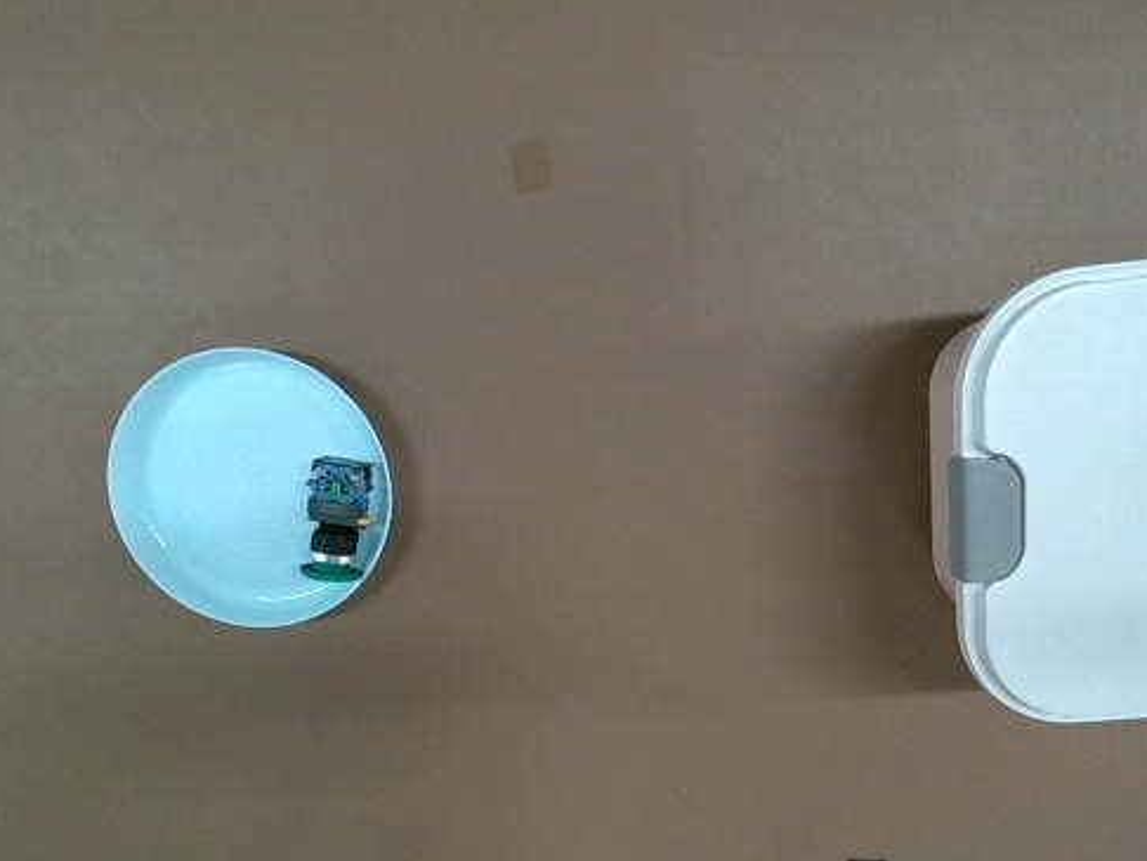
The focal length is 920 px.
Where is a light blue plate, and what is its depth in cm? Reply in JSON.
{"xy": [218, 439], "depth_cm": 60.4}
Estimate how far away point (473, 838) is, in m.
0.67
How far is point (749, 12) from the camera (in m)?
0.55
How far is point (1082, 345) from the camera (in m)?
0.45
